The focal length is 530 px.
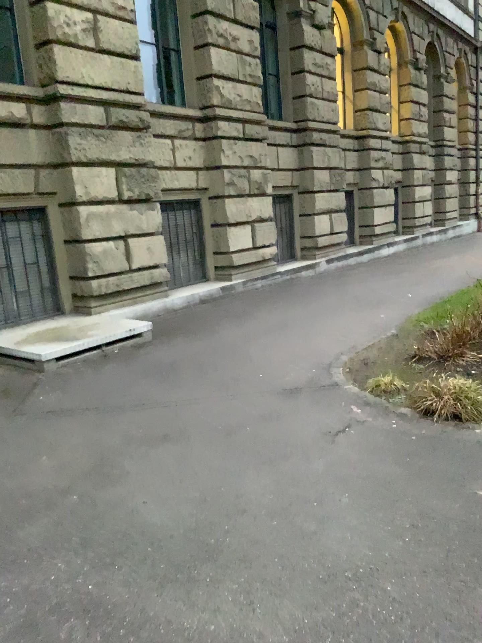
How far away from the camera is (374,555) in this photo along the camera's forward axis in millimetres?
2344

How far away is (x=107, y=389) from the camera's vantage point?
466 centimetres

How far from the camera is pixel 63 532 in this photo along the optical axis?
8.76 feet

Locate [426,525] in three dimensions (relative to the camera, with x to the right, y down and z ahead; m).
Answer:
(0.89, 1.00, 2.53)

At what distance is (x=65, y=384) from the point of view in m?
4.80

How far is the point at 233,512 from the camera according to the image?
2746mm

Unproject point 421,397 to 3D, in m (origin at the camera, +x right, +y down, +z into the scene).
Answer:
(1.36, 0.61, 3.99)

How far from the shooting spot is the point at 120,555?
2.46 metres

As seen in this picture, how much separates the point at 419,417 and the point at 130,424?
2.10m

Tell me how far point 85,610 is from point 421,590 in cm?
134

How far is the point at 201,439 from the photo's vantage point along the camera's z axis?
3.64m

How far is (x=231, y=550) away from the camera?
245cm

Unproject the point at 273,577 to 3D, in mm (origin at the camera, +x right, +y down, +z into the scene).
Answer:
(142, 1110, 2254)

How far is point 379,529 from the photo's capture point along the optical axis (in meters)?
2.52

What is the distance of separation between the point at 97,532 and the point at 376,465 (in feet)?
5.24

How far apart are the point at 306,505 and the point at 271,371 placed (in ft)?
7.09

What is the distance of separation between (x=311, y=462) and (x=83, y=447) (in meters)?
1.56
